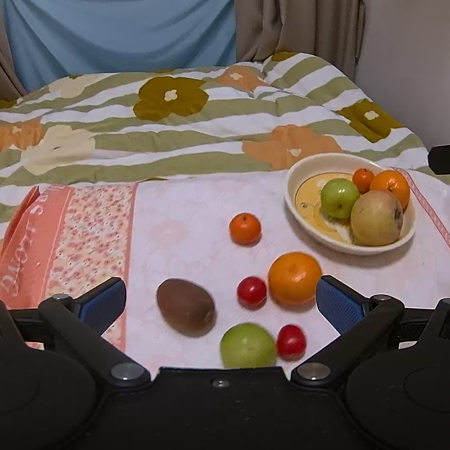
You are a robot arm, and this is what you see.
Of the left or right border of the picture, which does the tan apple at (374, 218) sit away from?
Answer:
Left.
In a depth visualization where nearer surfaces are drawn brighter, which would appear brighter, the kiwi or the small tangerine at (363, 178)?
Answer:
The kiwi.
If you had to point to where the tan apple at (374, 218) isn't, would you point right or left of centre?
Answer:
Left.
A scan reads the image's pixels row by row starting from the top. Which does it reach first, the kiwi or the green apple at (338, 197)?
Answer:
The green apple.
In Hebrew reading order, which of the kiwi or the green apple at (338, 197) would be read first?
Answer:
The green apple.
